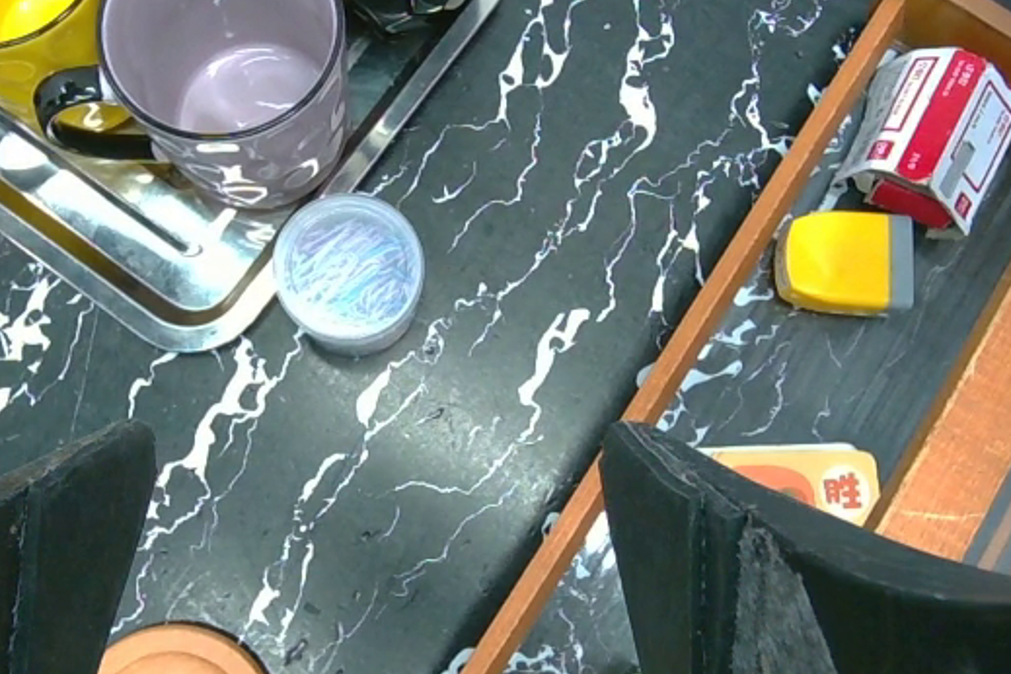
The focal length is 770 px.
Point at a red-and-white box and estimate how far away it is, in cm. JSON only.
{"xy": [943, 117], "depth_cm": 32.7}
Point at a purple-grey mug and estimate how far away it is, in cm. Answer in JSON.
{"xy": [219, 43], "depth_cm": 34.3}
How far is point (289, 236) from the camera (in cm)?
30.0
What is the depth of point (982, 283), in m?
0.35
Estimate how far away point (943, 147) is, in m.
0.33
